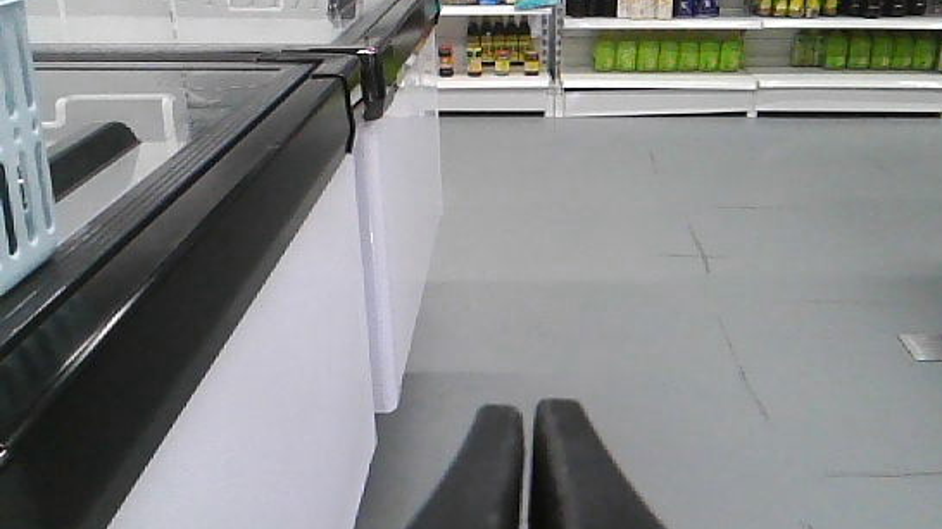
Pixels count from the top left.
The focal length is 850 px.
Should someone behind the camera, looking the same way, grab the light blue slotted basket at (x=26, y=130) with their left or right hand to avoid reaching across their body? left
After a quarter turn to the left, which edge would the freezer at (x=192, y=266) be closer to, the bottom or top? bottom
